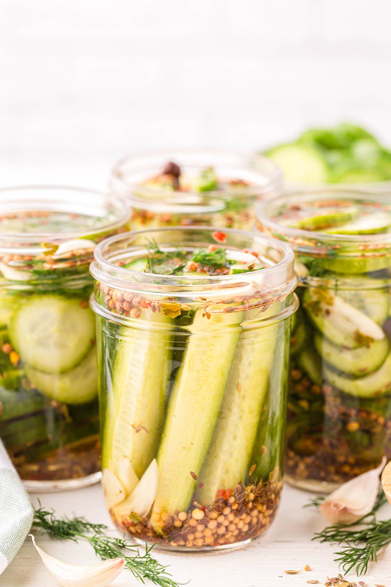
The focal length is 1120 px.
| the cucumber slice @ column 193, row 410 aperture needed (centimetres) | 2 |
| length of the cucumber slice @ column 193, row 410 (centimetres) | 9 |
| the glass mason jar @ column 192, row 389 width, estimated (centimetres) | 8 |
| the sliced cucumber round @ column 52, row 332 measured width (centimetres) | 4 |
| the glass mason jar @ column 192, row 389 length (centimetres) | 13 |
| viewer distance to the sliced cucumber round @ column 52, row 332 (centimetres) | 52 |
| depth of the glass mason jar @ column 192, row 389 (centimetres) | 46 |
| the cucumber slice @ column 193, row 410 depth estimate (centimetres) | 46 |
